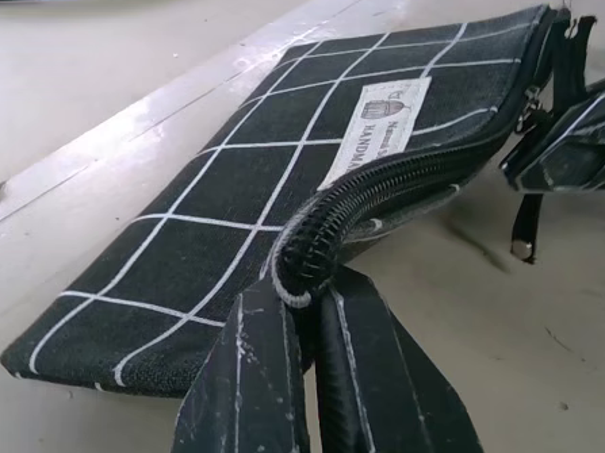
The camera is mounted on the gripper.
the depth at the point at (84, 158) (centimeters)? ~22.6cm
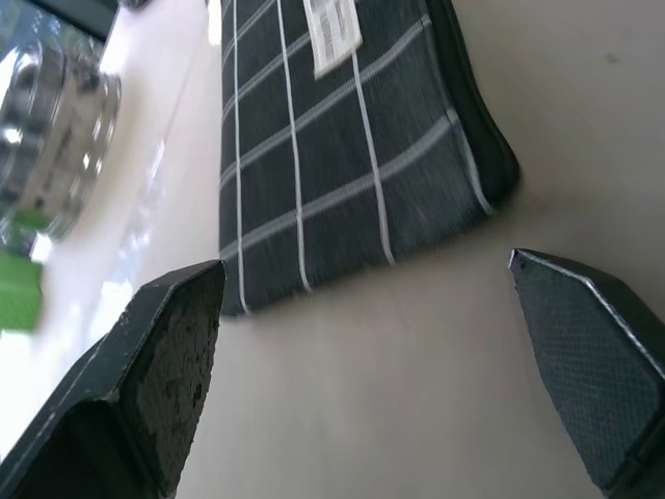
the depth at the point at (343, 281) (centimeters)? ~13.6cm
